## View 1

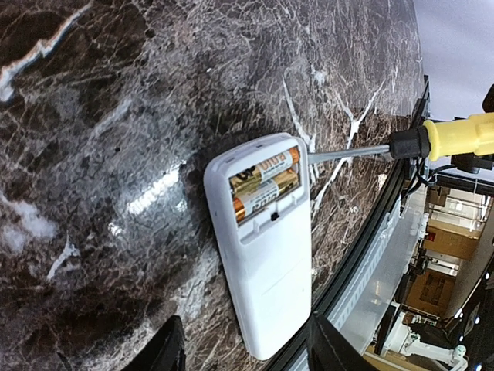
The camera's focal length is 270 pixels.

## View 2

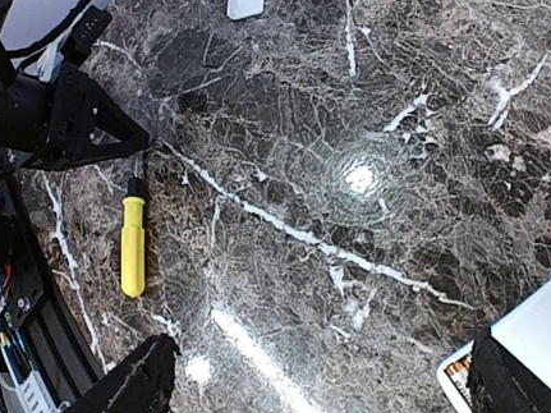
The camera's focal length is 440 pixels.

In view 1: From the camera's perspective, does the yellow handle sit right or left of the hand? right
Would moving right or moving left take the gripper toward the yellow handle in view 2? left
